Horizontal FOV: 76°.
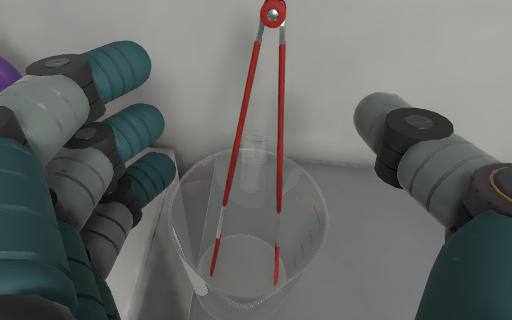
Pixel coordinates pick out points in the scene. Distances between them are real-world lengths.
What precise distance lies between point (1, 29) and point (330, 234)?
1.382 feet

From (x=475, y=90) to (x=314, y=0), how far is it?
0.209m

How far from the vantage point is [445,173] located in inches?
5.37

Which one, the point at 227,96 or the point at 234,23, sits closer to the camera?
the point at 234,23

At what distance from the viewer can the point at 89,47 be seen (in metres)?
0.349

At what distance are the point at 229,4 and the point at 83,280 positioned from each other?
271 mm

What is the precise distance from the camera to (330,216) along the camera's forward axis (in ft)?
1.369

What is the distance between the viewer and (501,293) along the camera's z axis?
0.284ft

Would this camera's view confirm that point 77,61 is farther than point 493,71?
No

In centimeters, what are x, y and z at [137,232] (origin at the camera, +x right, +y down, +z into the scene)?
(-13.7, 8.4, 38.3)

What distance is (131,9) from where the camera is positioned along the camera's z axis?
12.36 inches

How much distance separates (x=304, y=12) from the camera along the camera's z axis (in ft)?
1.005

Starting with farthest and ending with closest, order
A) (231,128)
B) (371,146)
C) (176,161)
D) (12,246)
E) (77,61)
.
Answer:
(176,161), (231,128), (371,146), (77,61), (12,246)

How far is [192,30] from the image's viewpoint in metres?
0.327

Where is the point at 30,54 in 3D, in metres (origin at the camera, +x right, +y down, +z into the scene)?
(-0.246, -0.115, 0.360)

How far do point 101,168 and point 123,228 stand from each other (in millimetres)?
39

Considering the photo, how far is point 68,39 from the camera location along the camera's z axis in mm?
343

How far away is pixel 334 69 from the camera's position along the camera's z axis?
0.352m

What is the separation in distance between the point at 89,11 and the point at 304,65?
21.8cm

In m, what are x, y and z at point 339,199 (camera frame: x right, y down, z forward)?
(0.110, 0.052, 0.434)

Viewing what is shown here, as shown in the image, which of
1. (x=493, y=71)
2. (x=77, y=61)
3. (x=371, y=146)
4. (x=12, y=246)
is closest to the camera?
(x=12, y=246)

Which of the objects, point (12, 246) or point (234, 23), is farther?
point (234, 23)

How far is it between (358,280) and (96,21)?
38.5 centimetres
